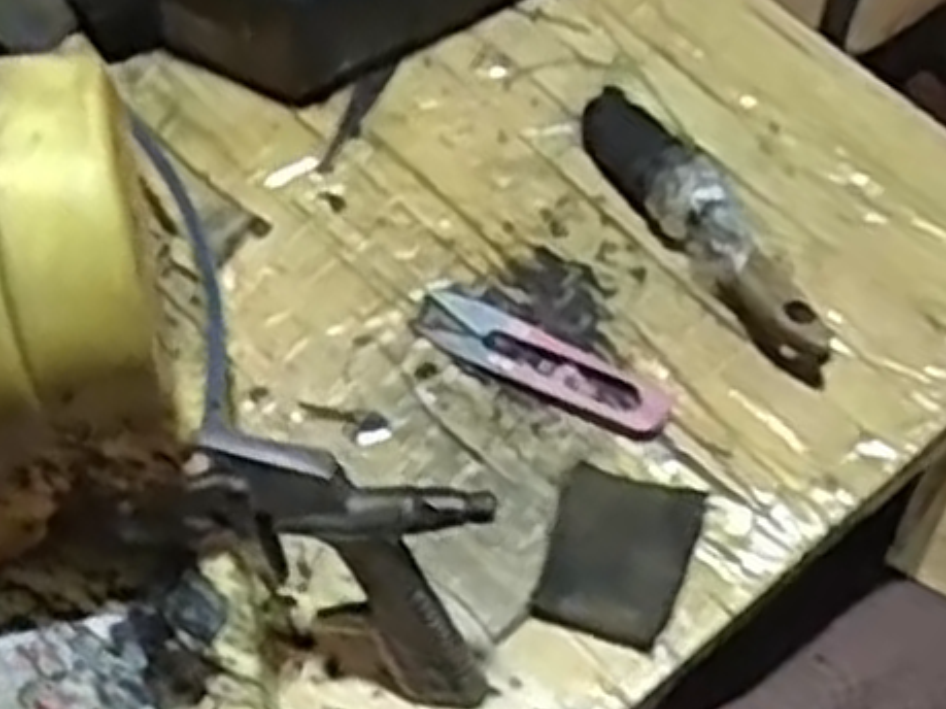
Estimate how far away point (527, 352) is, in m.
0.56
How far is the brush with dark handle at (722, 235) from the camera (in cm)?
57.4
